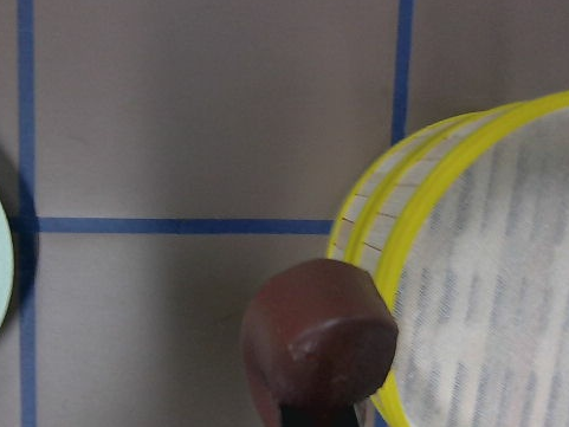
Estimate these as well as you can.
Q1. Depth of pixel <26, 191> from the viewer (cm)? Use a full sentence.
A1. The distance from the camera to pixel <26, 191> is 34.7 centimetres.

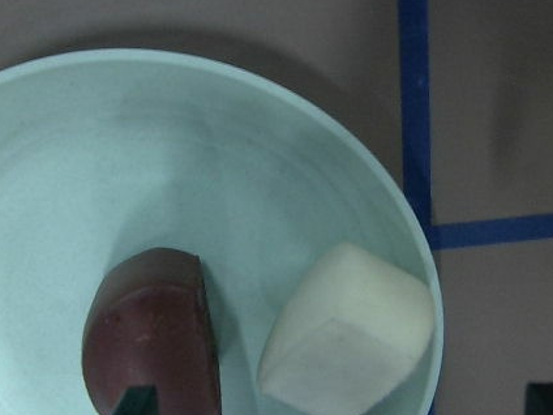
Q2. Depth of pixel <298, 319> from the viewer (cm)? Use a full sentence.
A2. The distance from the camera to pixel <298, 319> is 18.9 centimetres.

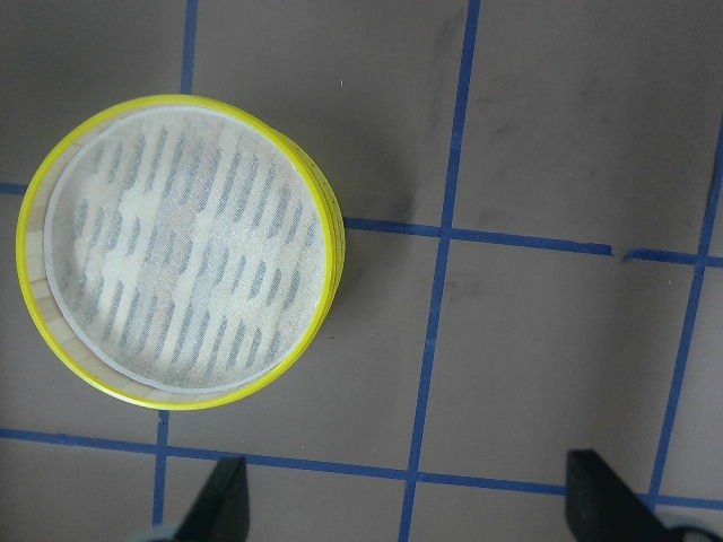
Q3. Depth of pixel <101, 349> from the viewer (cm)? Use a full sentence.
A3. The distance from the camera to pixel <101, 349> is 38.4 centimetres.

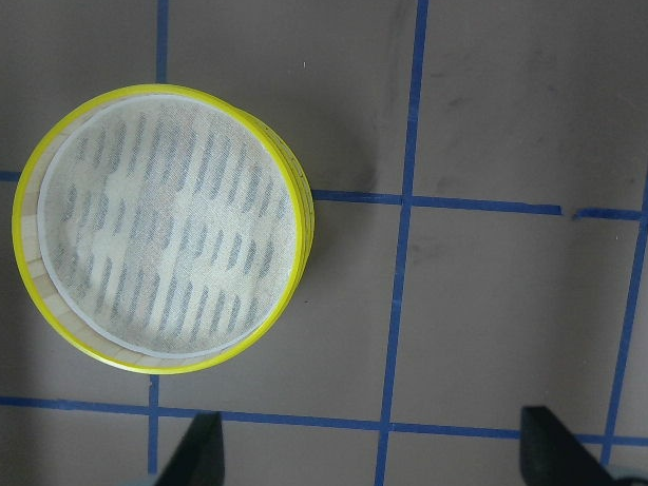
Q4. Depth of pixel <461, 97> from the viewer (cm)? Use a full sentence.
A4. The distance from the camera to pixel <461, 97> is 46.0 centimetres.

